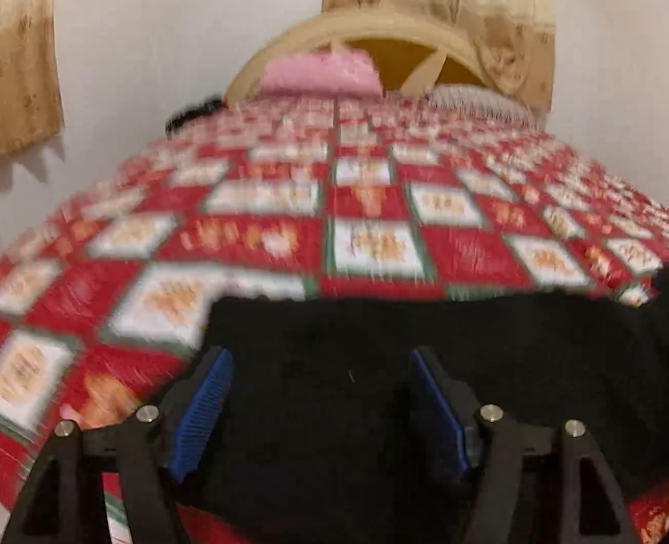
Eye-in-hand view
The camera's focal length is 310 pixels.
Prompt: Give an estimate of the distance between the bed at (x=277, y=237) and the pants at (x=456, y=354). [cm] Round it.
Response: 19 cm

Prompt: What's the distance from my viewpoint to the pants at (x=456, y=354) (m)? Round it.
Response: 0.17 m

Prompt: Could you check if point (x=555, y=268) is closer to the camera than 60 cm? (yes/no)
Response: yes

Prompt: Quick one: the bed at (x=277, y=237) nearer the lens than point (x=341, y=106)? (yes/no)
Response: yes

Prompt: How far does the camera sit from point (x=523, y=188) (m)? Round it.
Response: 0.44 m

